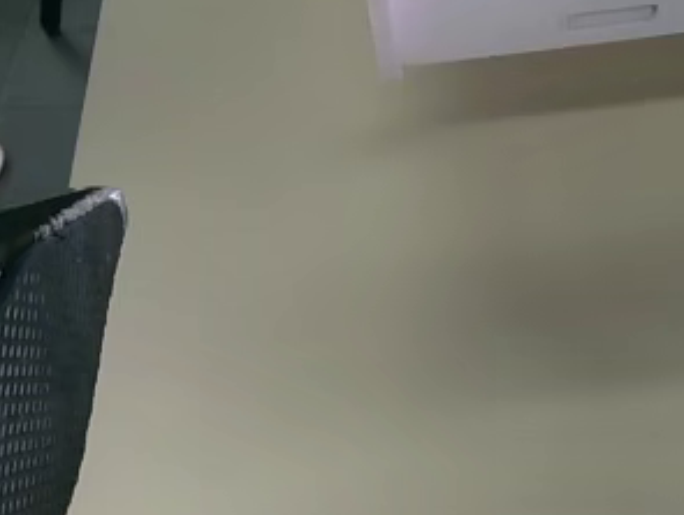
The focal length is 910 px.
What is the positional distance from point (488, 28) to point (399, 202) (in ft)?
0.25

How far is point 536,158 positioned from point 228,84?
10.2cm

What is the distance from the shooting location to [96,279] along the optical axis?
0.303ft

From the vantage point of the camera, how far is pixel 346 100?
0.28 m

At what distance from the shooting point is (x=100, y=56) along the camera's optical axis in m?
0.31

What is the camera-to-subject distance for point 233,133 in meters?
0.28

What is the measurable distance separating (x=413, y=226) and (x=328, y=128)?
4.5 centimetres

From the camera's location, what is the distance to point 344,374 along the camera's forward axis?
0.767 ft

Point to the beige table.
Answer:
(536, 360)

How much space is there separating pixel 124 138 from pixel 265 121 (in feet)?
0.15

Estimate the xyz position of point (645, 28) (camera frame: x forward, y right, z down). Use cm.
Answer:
(19.6, 6.7, -5.0)

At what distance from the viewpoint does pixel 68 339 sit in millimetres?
84

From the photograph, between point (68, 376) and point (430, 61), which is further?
point (430, 61)

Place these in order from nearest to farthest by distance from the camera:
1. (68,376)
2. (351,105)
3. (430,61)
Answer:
1. (68,376)
2. (430,61)
3. (351,105)

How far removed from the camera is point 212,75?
0.973 feet

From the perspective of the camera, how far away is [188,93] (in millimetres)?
293

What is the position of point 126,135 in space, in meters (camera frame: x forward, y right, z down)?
(0.285, -0.068, -0.038)
